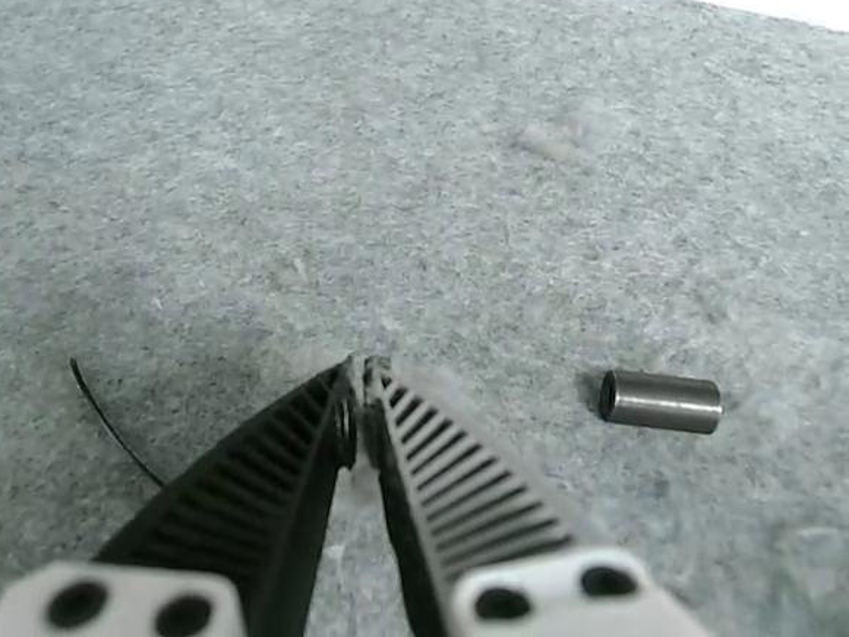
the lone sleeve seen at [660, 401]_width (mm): 17
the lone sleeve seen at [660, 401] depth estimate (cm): 21.3
